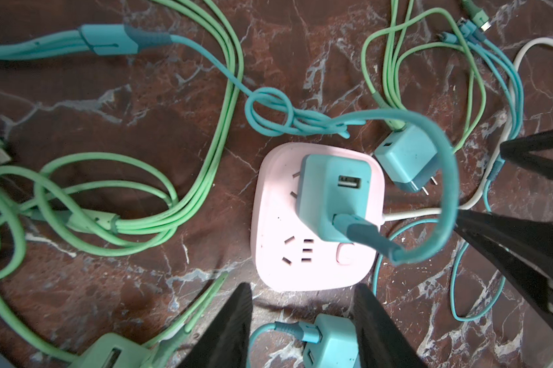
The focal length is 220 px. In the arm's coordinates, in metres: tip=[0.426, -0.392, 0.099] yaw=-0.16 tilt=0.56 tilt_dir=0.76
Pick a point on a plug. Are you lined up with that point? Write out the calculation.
Plug: at (407, 152)
Where the gripper would land: (270, 249)
Offset right in the picture ~ 0.116 m
Offset up in the picture ~ 0.061 m
Picture right, in the arm's axes = (cos(yaw), sin(yaw)) = (cos(-0.16), sin(-0.16)) = (0.987, -0.159)
Picture up, in the arm's axes = (-sin(yaw), cos(yaw)) = (0.159, 0.987)
Move = offset right * picture right + offset up * picture up = 0.116 * (0.987, -0.159) + 0.061 * (0.159, 0.987) = (0.124, 0.042) m
Goal = tip + move = (0.426, -0.392) + (0.124, 0.042) = (0.550, -0.350) m
Length of the move = sqrt(0.124**2 + 0.042**2) = 0.131 m
Lined up (within 0.02 m)? 0.131 >= 0.02, so no
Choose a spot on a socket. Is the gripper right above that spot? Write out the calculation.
Socket: at (299, 263)
Where the gripper would land: (270, 249)
Offset right in the picture ~ 0.020 m
Offset up in the picture ~ -0.012 m
Picture right, in the arm's axes = (cos(yaw), sin(yaw)) = (cos(-0.16), sin(-0.16)) = (0.987, -0.159)
Picture up, in the arm's axes = (-sin(yaw), cos(yaw)) = (0.159, 0.987)
Move = offset right * picture right + offset up * picture up = 0.020 * (0.987, -0.159) + (-0.012) * (0.159, 0.987) = (0.018, -0.015) m
Goal = tip + move = (0.426, -0.392) + (0.018, -0.015) = (0.444, -0.407) m
Length of the move = sqrt(0.018**2 + (-0.015)**2) = 0.023 m
Lined up (within 0.02 m)? 0.023 >= 0.02, so no
